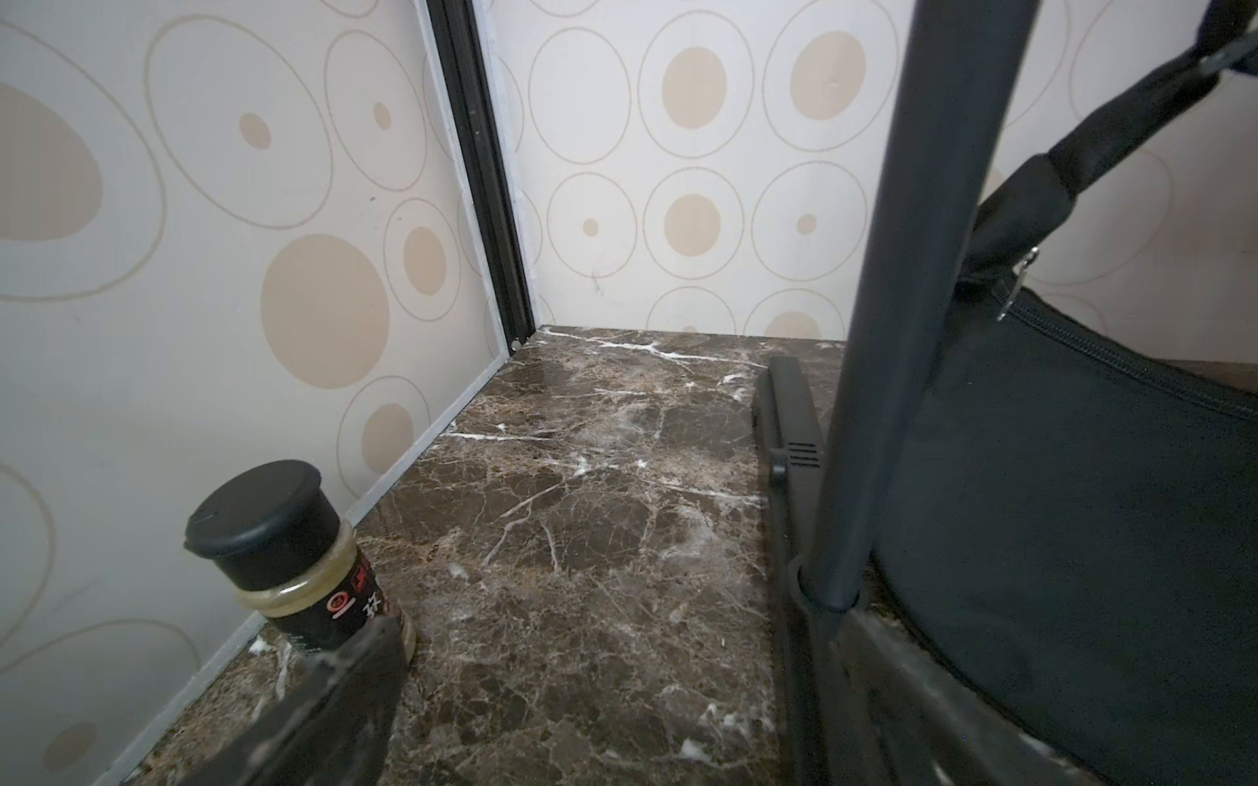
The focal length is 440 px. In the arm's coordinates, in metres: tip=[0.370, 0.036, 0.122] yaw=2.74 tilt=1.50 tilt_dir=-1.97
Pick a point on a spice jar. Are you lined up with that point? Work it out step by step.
Spice jar: pixel (268, 528)
Going straight down, the gripper lands: below the picture
Error right in the picture ≈ -0.121 m
Error up in the picture ≈ 0.050 m
Picture right, in the arm's axes = (cos(yaw), sin(yaw)) = (cos(2.74), sin(2.74)) = (-0.920, 0.391)
Picture up, in the arm's axes = (-sin(yaw), cos(yaw)) = (-0.391, -0.920)
Move = error right × picture right + error up × picture up = -0.121 × (-0.920, 0.391) + 0.050 × (-0.391, -0.920) = (0.092, -0.093) m
Goal = tip + move = (0.370, 0.036) + (0.092, -0.093) = (0.462, -0.057) m
Distance to move = √(0.092² + (-0.093)²) = 0.131 m
Lined up (within 0.02 m)? 0.131 ≥ 0.02, so no
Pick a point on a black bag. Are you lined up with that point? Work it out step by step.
Black bag: pixel (1068, 549)
Going straight down, the gripper lands: below the picture
Error right in the picture ≈ 0.175 m
Error up in the picture ≈ 0.066 m
Picture right, in the arm's axes = (cos(yaw), sin(yaw)) = (cos(2.74), sin(2.74)) = (-0.920, 0.391)
Picture up, in the arm's axes = (-sin(yaw), cos(yaw)) = (-0.391, -0.920)
Move = error right × picture right + error up × picture up = 0.175 × (-0.920, 0.391) + 0.066 × (-0.391, -0.920) = (-0.187, 0.008) m
Goal = tip + move = (0.370, 0.036) + (-0.187, 0.008) = (0.183, 0.044) m
Distance to move = √((-0.187)² + 0.008²) = 0.187 m
Lined up (within 0.02 m)? 0.187 ≥ 0.02, so no
